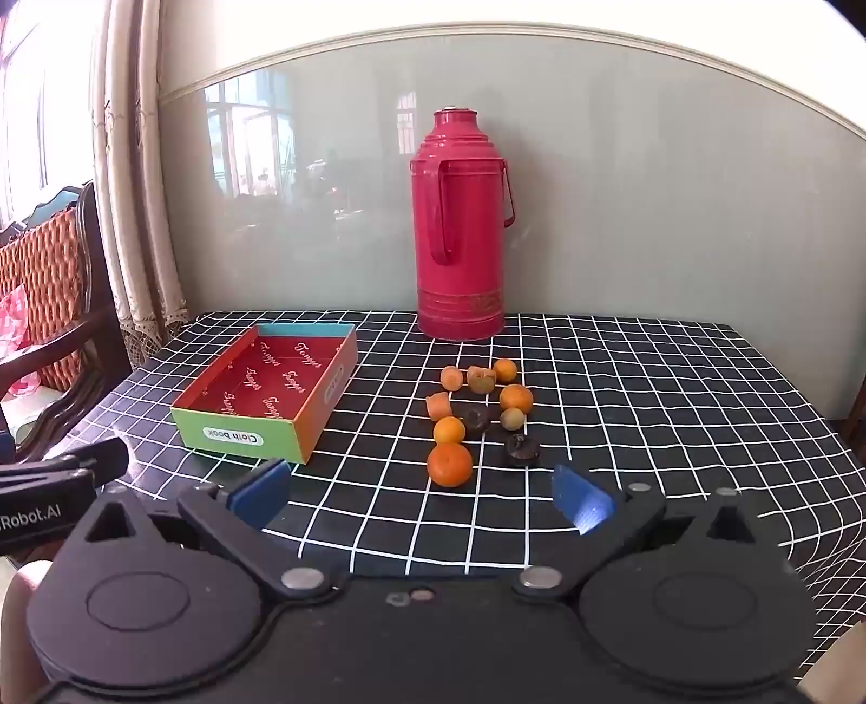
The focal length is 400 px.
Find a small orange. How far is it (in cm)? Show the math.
Location: (449, 463)
Edges: (426, 465), (472, 465)
Size in the image = 472 - 426 = 46 px
Physical size ~ 4.1 cm
Depth = focal length * physical size / size in the image = 400 * 4.1 / 46 = 35.7 cm
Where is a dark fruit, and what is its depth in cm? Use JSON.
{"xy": [521, 450], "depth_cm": 38.3}
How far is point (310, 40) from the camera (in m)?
0.56
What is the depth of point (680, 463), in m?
0.36
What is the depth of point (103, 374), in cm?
77.2
